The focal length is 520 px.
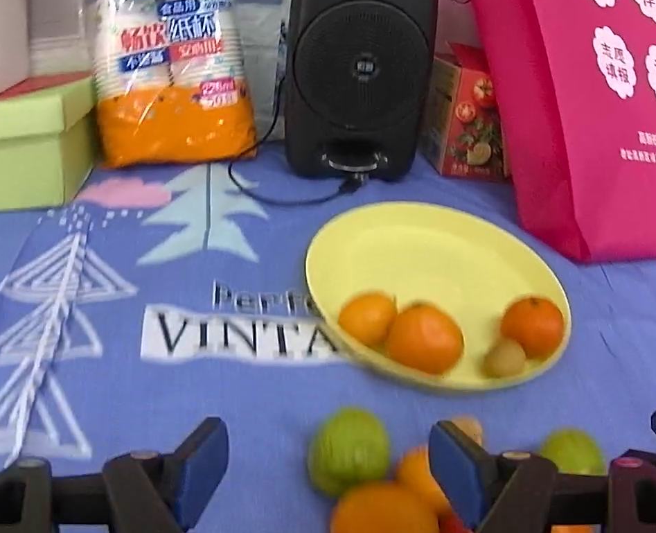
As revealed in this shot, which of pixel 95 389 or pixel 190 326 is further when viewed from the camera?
pixel 190 326

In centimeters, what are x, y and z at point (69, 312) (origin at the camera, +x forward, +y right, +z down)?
(29.0, -15.8, 2.6)

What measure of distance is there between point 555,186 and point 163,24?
36.1cm

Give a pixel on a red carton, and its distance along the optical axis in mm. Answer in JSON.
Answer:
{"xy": [466, 118], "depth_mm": 474}

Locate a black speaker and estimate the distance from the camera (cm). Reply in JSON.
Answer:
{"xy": [359, 56], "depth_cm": 41.5}

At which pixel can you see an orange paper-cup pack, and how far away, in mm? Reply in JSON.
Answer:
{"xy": [176, 35], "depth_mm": 416}

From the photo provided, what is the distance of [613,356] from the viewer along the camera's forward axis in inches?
12.81

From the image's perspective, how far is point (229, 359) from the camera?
280 mm

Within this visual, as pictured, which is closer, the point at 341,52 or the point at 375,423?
the point at 375,423

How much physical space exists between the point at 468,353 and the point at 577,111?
9.11 inches

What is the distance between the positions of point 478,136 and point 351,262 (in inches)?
8.46

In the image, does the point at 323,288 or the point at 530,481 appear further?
the point at 323,288

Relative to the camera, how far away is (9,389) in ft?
0.76

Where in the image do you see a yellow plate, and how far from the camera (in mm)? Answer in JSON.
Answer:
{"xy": [419, 249], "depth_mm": 397}

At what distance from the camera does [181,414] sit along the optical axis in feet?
0.80

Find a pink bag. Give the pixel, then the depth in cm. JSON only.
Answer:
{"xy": [605, 56], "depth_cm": 40.6}

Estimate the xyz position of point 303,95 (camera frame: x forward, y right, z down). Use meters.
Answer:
(0.428, -0.021, -0.147)

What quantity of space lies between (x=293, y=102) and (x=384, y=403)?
27.9 cm

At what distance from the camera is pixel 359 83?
1.401ft

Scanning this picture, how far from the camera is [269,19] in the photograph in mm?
500

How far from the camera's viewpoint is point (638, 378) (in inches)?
12.14

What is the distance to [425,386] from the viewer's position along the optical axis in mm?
281
